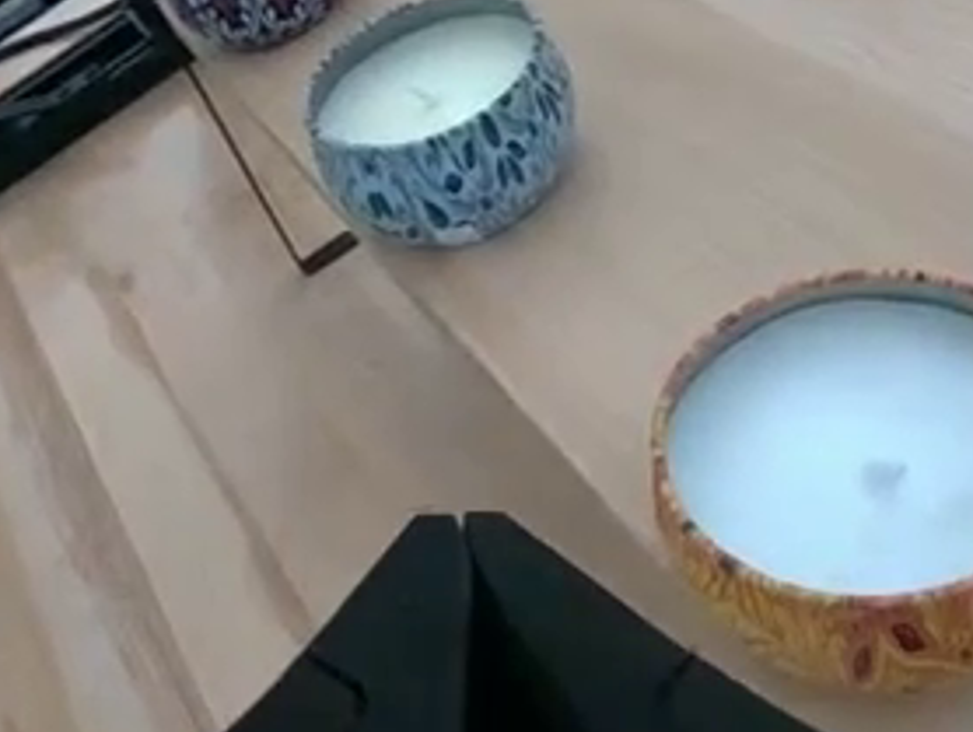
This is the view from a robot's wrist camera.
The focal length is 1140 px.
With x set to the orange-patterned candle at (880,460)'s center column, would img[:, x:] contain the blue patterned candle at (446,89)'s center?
no

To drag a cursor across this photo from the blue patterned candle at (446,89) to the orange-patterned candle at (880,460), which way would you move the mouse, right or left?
right

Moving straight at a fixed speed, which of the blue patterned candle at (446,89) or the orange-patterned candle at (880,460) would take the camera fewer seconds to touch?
the orange-patterned candle

